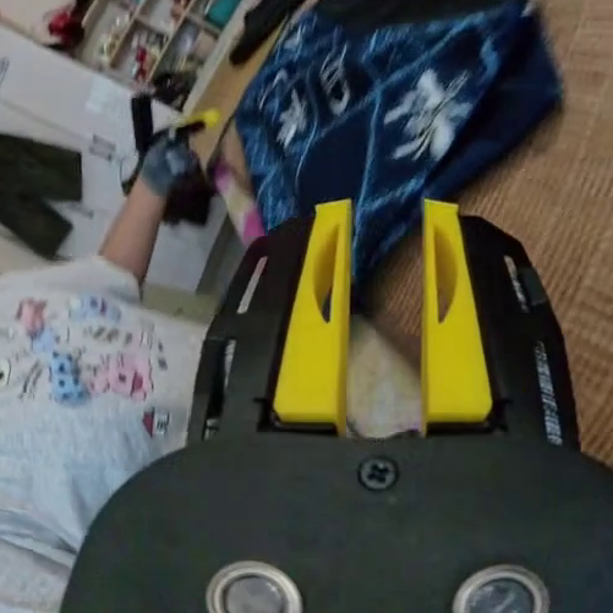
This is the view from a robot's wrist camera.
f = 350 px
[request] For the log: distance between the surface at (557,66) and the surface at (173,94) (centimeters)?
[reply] 281.1
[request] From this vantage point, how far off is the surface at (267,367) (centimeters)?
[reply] 7.8
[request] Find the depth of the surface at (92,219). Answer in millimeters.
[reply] 2493
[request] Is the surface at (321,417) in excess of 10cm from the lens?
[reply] no
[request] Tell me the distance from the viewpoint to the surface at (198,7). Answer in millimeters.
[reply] 2146
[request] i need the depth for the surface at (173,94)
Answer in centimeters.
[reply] 226.5
